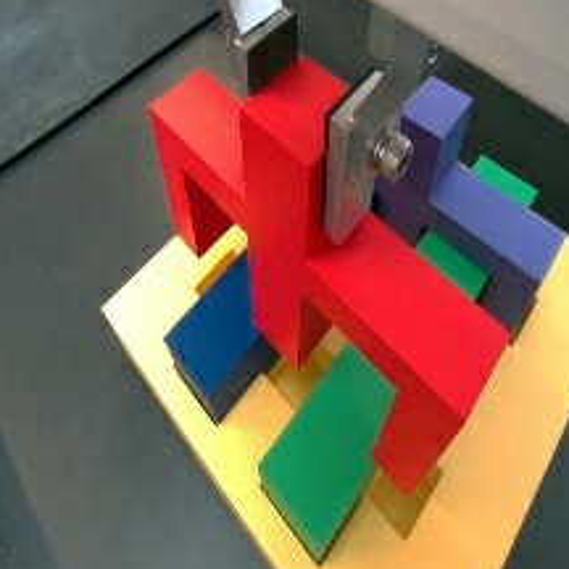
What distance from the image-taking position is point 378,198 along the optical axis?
0.256 meters

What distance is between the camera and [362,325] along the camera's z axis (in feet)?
0.460

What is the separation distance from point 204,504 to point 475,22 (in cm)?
24.6

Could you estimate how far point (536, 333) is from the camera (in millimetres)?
233

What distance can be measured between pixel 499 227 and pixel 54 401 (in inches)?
11.76

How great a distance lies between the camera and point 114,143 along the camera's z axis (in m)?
0.408

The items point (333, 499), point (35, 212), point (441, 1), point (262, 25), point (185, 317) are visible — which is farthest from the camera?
point (35, 212)

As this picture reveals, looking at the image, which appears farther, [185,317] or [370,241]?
[185,317]

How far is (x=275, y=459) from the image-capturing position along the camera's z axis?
0.602 ft

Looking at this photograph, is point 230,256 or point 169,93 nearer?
point 169,93

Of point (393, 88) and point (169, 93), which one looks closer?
point (393, 88)

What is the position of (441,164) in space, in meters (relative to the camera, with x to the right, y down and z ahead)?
(0.082, -0.047, 0.213)

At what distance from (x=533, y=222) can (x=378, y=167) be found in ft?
0.461

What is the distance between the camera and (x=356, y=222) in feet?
0.464

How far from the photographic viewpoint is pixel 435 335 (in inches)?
5.32

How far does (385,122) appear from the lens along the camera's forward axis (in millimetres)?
112

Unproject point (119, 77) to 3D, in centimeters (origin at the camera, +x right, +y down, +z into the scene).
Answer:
(-18.1, -17.1, 44.2)

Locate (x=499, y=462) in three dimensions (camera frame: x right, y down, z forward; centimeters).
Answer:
(10.6, 6.6, 20.4)

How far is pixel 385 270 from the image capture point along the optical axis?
0.479 feet

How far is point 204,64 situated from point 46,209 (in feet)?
0.669

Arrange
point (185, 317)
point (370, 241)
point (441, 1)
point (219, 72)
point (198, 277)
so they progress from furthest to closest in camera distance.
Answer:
1. point (219, 72)
2. point (198, 277)
3. point (185, 317)
4. point (370, 241)
5. point (441, 1)

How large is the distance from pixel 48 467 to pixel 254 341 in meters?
0.168

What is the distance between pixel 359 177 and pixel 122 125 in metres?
0.368
